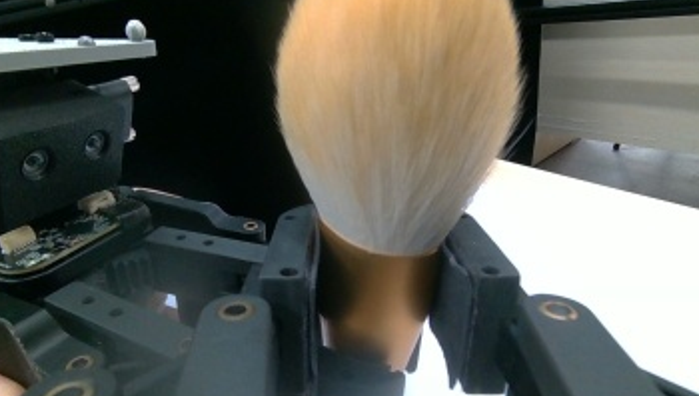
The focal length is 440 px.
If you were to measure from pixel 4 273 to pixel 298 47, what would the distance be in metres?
0.103

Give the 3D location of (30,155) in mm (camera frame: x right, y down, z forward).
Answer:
(-88, -12, 117)

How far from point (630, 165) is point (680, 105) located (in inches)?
20.94

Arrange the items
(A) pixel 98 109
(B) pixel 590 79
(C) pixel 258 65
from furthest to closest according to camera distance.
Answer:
(B) pixel 590 79 > (C) pixel 258 65 > (A) pixel 98 109

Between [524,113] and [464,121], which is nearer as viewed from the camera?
[464,121]

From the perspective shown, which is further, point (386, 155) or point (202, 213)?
point (202, 213)

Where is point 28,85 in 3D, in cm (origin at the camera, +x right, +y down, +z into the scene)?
(-9.3, -3.3, 12.3)

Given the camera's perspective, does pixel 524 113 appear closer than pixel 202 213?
No

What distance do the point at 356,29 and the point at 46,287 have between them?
0.359 feet

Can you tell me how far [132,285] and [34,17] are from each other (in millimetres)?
1045

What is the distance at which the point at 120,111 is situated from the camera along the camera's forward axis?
5.60 inches

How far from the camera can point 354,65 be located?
0.209 ft

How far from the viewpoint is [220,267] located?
0.139 meters

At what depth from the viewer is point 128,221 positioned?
0.468 feet

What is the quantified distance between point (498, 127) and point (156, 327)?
0.277ft

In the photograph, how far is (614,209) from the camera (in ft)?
1.482

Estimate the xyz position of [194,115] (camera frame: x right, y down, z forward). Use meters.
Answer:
(-0.416, -0.222, 1.157)

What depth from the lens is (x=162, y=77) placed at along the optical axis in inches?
42.86

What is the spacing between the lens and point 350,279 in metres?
0.088

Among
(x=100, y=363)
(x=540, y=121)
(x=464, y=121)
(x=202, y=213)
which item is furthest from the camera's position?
(x=540, y=121)

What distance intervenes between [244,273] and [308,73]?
8.7 centimetres

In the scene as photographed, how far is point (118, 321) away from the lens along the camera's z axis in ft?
0.322

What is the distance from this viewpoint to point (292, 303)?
72mm
